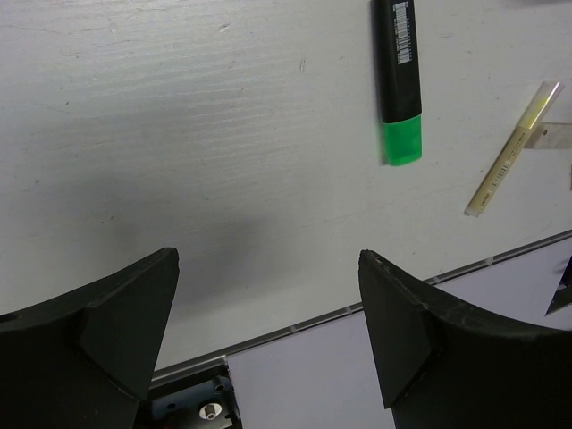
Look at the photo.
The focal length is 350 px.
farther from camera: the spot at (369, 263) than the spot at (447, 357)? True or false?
true
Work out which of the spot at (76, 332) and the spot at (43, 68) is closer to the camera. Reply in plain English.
Looks like the spot at (76, 332).
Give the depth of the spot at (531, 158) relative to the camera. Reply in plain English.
Somewhere near 309mm.
